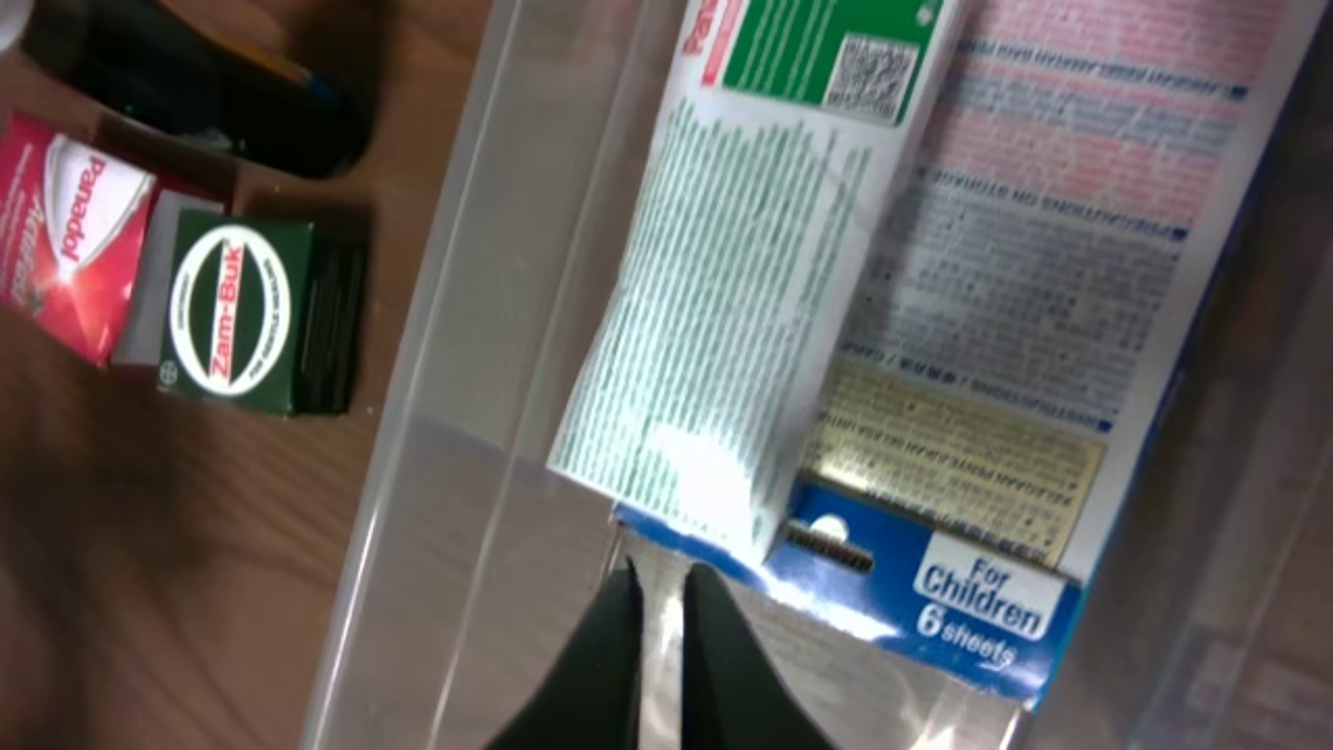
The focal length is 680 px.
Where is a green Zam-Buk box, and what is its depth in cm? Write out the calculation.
Position in the image: (265, 284)
Edge pixels: (250, 407), (276, 222)
Apparent size = sqrt((276 - 250)^2 + (407 - 222)^2) = 187 px
Actual size ≈ 6.1 cm
Depth = focal length * actual size / apparent size = 680 * 6.1 / 187 = 22.2 cm
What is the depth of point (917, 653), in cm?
13.9
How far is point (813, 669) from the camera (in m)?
0.18
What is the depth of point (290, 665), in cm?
24.5
